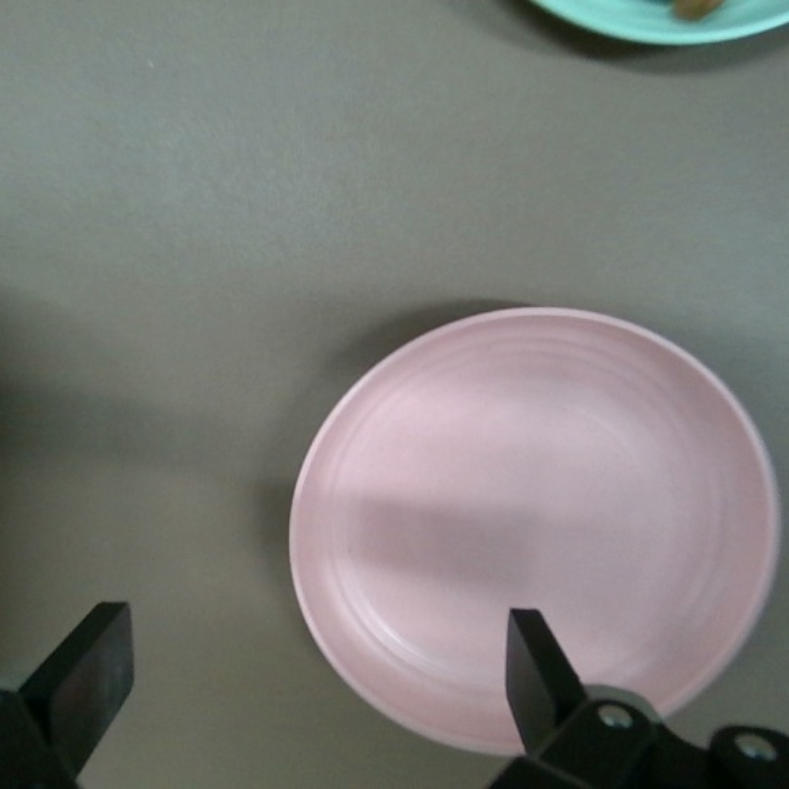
Assuming grippers parked at each side edge of the image and the closer one picks things up, will the left gripper pick up the pink plate at (549, 461)?

No

Which vertical edge of the frame is not the closest one to the light blue plate at (653, 32), right or left?

Left

